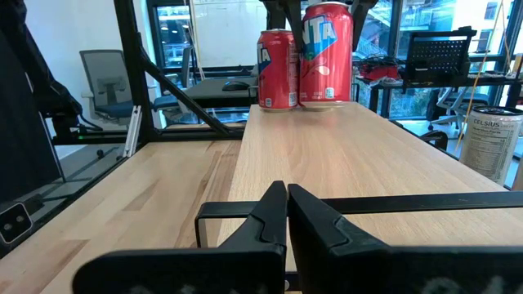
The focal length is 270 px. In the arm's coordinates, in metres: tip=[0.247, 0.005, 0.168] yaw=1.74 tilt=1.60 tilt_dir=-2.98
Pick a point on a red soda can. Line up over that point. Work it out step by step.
Red soda can: pixel (325, 70)
Spot straight below the gripper: below the picture
Error right in the picture ≈ 0.064 m
Error up in the picture ≈ 0.247 m
Picture right, in the arm's axes = (cos(yaw), sin(yaw)) = (cos(1.74), sin(1.74)) = (-0.168, 0.986)
Picture up, in the arm's axes = (-sin(yaw), cos(yaw)) = (-0.986, -0.168)
Move = error right · picture right + error up · picture up = 0.064 · (-0.168, 0.986) + 0.247 · (-0.986, -0.168) = (-0.254, 0.022) m
New position = tip + move = (0.247, 0.005) + (-0.254, 0.022) = (-0.007, 0.027) m
Distance to move = √((-0.254)² + 0.022²) = 0.255 m
Lined up already (within 0.02 m)? 0.255 ≥ 0.02, so no
